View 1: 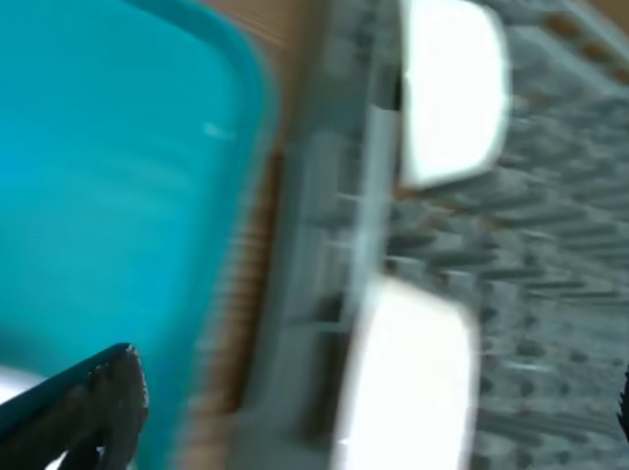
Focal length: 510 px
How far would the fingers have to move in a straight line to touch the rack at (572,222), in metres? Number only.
0.404

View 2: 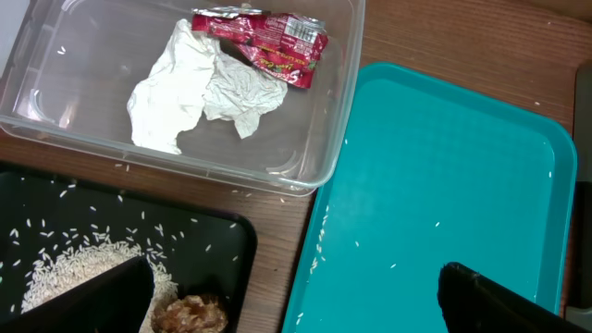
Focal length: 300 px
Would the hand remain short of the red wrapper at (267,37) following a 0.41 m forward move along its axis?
No.

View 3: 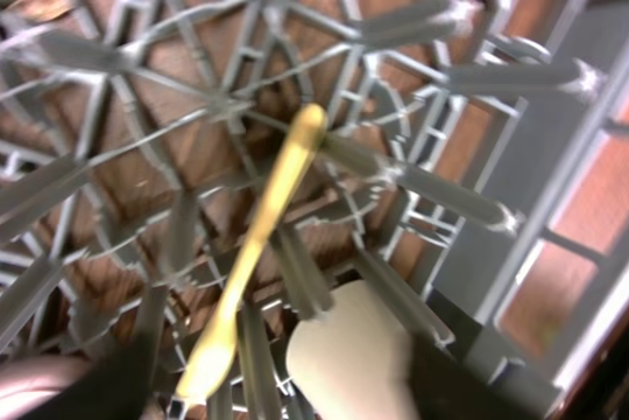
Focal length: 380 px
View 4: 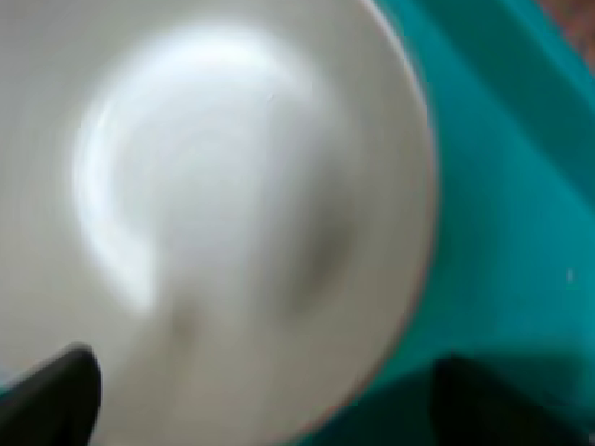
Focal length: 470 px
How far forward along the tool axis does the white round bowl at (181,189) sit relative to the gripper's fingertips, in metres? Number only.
0.066

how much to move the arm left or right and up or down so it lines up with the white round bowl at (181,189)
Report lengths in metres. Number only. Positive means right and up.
-0.026, 0.011

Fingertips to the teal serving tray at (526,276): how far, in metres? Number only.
0.085

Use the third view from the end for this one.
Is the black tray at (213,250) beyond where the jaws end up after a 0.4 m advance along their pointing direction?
No.

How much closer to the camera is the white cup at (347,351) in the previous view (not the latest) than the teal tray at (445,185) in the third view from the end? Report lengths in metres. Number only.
0.179

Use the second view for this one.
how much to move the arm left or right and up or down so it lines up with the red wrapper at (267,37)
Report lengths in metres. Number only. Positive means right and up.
-0.030, 0.056

